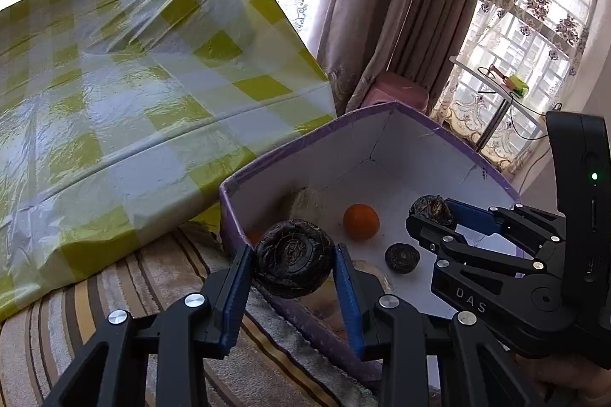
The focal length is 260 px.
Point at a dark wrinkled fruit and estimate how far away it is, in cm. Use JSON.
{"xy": [293, 265], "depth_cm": 11.4}
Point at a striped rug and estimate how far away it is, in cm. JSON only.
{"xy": [293, 373], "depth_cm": 12.4}
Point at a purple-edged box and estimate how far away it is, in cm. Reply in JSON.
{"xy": [442, 131], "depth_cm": 33.4}
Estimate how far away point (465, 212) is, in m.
0.178
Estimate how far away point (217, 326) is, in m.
0.069
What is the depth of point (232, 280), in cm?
8.9
